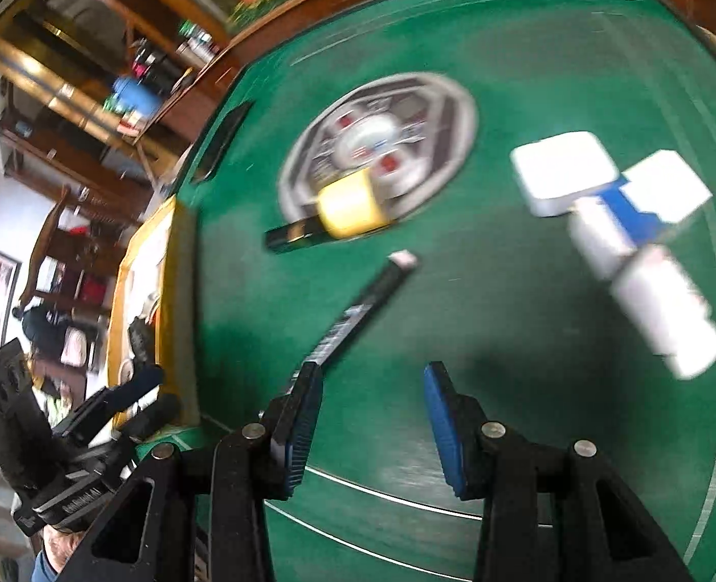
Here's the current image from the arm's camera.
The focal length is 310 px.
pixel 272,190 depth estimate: 29.9 centimeters
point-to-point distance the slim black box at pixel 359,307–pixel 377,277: 2.1 centimeters
